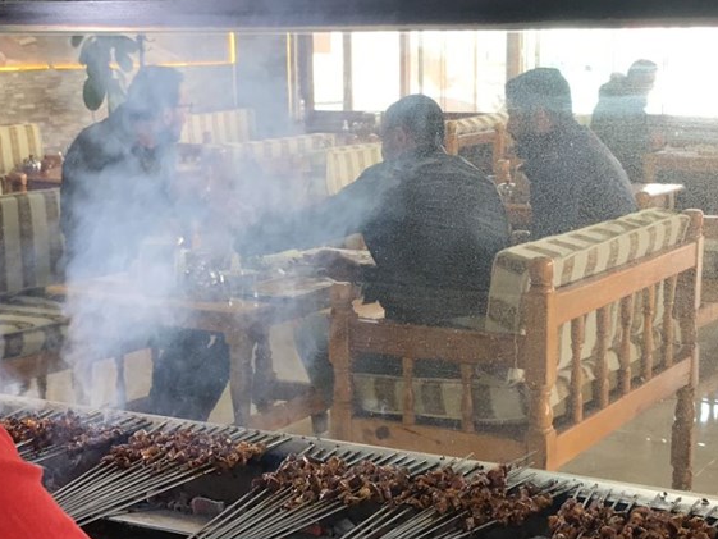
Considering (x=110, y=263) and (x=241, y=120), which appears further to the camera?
(x=110, y=263)

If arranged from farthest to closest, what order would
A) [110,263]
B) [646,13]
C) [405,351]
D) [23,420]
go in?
[110,263] > [405,351] > [23,420] > [646,13]

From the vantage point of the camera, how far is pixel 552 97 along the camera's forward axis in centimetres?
320

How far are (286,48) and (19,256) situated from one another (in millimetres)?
2485

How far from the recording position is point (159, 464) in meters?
2.64

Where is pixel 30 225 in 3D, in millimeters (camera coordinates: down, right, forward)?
(-195, -1486, 5522)

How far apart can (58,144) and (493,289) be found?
6.64m

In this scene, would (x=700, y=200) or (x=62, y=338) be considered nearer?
(x=700, y=200)

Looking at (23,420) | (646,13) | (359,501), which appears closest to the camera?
(646,13)

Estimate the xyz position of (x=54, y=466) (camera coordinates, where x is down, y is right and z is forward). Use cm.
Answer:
(45, -70, 279)

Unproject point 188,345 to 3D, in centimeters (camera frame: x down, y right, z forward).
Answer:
(28, -62, 440)

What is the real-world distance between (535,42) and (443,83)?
1.01 feet

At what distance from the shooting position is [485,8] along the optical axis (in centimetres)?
217

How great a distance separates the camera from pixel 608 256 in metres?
3.09

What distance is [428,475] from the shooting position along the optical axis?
242cm

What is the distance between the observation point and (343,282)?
12.2 ft

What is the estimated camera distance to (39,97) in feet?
28.6

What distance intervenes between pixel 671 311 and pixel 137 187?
2.21 metres

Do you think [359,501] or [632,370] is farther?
[632,370]

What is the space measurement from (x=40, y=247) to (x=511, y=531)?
3.81m

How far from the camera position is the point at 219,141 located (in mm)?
4130

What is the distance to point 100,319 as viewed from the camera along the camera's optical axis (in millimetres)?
4730

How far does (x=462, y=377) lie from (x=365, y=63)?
0.92 meters
